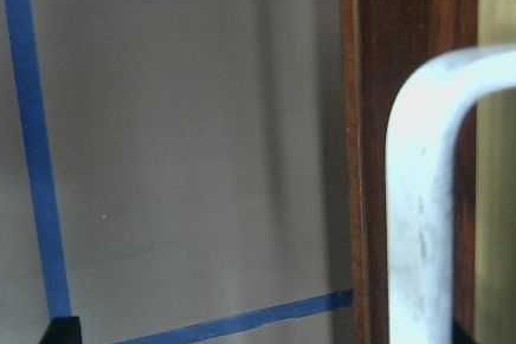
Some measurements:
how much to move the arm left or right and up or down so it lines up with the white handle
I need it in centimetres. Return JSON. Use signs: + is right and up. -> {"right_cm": 4.1, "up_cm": 6.8}
